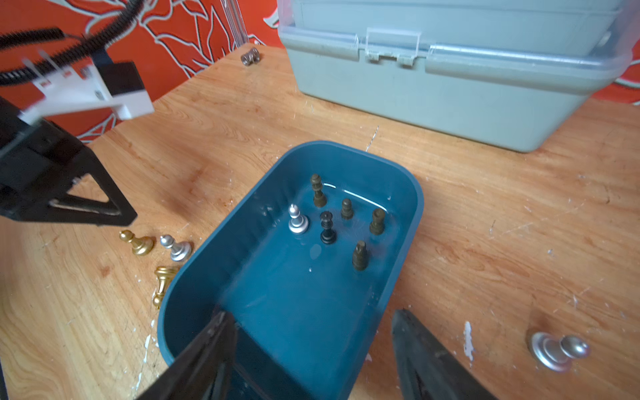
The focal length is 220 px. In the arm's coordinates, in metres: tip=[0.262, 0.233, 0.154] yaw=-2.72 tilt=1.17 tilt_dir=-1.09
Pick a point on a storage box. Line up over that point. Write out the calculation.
Storage box: pixel (454, 67)
Going straight down, the gripper lands at: (336, 362)
Error right in the image ≈ 0.161 m
Error up in the image ≈ 0.254 m
Image right, in the arm's axes = (cos(yaw), sin(yaw)) = (cos(-2.72), sin(-2.72)) = (-0.912, -0.409)
Image up, in the arm's axes = (-sin(yaw), cos(yaw)) = (0.409, -0.912)
Move = error right × image right + error up × image up = 0.161 × (-0.912, -0.409) + 0.254 × (0.409, -0.912) = (-0.043, -0.297) m
Goal = tip + move = (0.262, 0.233) + (-0.043, -0.297) = (0.219, -0.064) m
Distance to move = √((-0.043)² + (-0.297)²) = 0.300 m
Already lined up (within 0.02 m)? 0.300 ≥ 0.02, so no
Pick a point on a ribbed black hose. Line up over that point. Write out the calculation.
Ribbed black hose: pixel (110, 35)
Going straight down, the gripper lands at: (336, 362)
Error right in the image ≈ -0.165 m
Error up in the image ≈ 0.194 m
Image right, in the arm's axes = (cos(yaw), sin(yaw)) = (cos(-2.72), sin(-2.72)) = (-0.912, -0.409)
Image up, in the arm's axes = (-sin(yaw), cos(yaw)) = (0.409, -0.912)
Move = error right × image right + error up × image up = -0.165 × (-0.912, -0.409) + 0.194 × (0.409, -0.912) = (0.230, -0.109) m
Goal = tip + move = (0.262, 0.233) + (0.230, -0.109) = (0.492, 0.124) m
Distance to move = √(0.230² + (-0.109)²) = 0.255 m
Already lined up (within 0.02 m)? 0.255 ≥ 0.02, so no
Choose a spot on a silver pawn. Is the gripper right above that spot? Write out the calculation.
Silver pawn: pixel (298, 222)
Going straight down, the gripper lands at: (336, 362)
Error right in the image ≈ -0.037 m
Error up in the image ≈ 0.130 m
Image right, in the arm's axes = (cos(yaw), sin(yaw)) = (cos(-2.72), sin(-2.72)) = (-0.912, -0.409)
Image up, in the arm's axes = (-sin(yaw), cos(yaw)) = (0.409, -0.912)
Move = error right × image right + error up × image up = -0.037 × (-0.912, -0.409) + 0.130 × (0.409, -0.912) = (0.087, -0.103) m
Goal = tip + move = (0.262, 0.233) + (0.087, -0.103) = (0.349, 0.130) m
Distance to move = √(0.087² + (-0.103)²) = 0.135 m
Lined up (within 0.02 m)? 0.135 ≥ 0.02, so no
